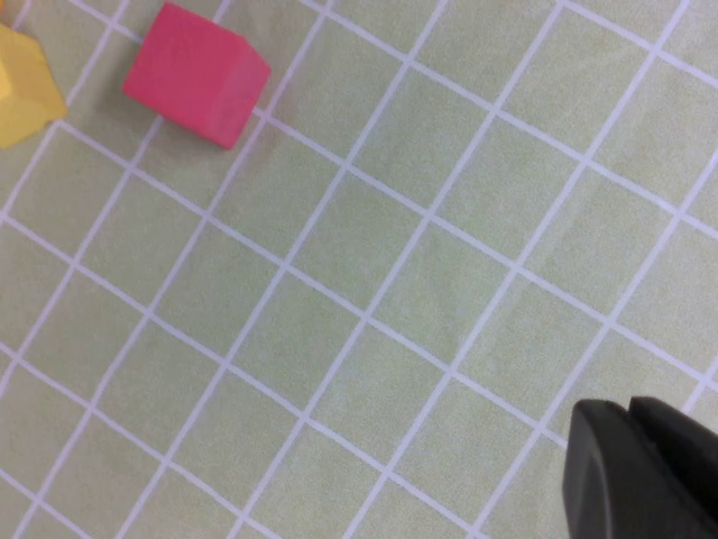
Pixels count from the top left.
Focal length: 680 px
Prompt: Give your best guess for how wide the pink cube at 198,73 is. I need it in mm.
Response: 46

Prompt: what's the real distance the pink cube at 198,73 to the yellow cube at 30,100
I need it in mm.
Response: 74

